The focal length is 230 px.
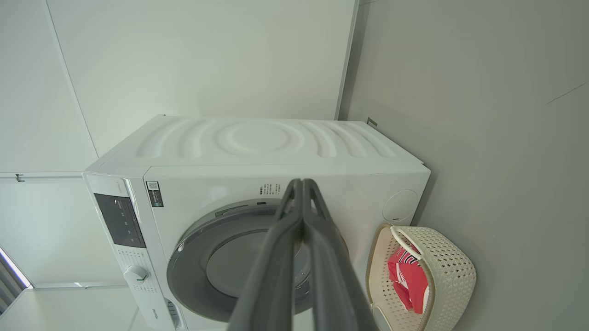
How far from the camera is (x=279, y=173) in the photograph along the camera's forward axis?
0.512 metres

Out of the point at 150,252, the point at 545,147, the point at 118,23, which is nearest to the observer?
the point at 545,147

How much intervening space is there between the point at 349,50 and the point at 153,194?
96.1 cm

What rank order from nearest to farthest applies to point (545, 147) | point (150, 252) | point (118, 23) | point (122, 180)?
point (545, 147)
point (122, 180)
point (150, 252)
point (118, 23)

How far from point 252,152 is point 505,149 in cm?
52.3

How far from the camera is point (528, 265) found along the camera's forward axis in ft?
1.190

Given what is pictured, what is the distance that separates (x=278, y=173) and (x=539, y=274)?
0.501 meters

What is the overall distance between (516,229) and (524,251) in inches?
1.54

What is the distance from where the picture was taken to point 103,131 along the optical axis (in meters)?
0.926

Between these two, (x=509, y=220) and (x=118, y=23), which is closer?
(x=509, y=220)

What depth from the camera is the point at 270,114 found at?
3.314 feet

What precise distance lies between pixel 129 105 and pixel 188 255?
2.386ft

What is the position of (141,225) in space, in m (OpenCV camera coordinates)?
(-0.358, 0.096, 0.526)

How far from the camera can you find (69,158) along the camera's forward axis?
0.931 metres

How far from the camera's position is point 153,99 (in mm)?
893

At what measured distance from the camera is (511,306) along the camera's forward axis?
0.393 m

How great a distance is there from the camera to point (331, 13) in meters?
0.821

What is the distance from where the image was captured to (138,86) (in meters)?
0.856

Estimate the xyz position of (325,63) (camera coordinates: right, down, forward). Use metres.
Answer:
(0.130, -0.497, 0.919)

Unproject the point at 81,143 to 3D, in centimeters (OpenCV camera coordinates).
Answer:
(-88.1, -17.2, 90.8)

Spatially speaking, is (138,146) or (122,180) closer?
(122,180)

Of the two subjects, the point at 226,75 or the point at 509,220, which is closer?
the point at 509,220

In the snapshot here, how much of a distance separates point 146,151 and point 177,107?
1.489 ft
